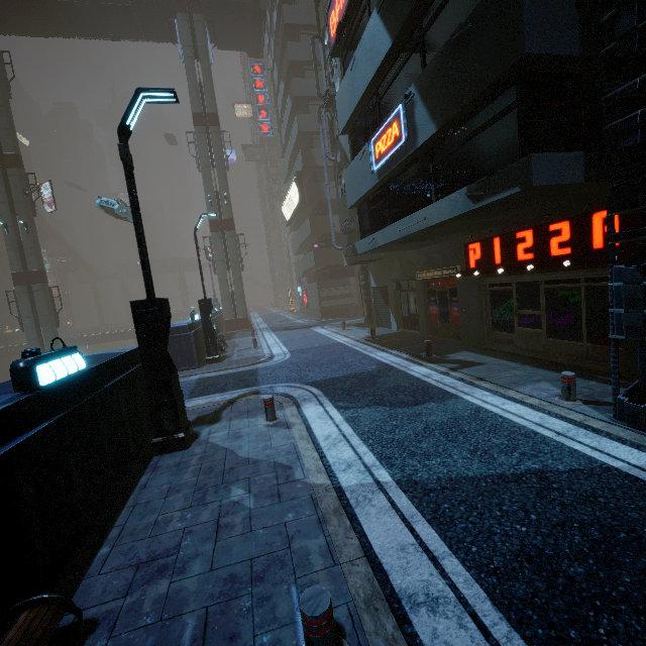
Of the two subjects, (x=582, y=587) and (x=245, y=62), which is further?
(x=245, y=62)

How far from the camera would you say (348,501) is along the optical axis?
4.33 meters

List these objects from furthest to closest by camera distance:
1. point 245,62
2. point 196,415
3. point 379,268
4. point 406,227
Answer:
point 245,62
point 379,268
point 406,227
point 196,415

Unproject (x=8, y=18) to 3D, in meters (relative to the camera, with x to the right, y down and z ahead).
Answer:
(-27.07, -26.20, 27.81)

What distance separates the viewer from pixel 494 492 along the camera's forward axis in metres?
4.11

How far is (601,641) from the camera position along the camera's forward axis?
2.38 meters

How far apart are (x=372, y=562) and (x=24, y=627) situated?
3.01 metres

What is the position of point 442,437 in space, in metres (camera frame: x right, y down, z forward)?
(2.09, 2.00, 5.65)

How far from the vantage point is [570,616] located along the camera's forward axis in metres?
2.58

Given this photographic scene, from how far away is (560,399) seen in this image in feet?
21.1

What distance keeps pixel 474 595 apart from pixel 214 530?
2960 millimetres

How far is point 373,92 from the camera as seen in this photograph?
10562 mm

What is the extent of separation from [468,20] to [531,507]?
8.11 meters

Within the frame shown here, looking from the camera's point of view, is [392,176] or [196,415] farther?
[392,176]

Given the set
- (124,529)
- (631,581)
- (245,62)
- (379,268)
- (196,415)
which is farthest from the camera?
(245,62)

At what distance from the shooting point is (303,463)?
17.6 ft

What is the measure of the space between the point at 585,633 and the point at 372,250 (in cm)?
1144

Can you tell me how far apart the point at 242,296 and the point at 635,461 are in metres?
28.3

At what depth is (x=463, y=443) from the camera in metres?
5.36

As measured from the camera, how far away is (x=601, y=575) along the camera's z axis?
9.42 ft

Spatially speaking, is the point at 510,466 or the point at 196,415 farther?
the point at 196,415

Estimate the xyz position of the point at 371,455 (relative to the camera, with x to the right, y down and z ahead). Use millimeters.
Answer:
(809, 2194, 5340)

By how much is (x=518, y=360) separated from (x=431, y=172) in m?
5.88
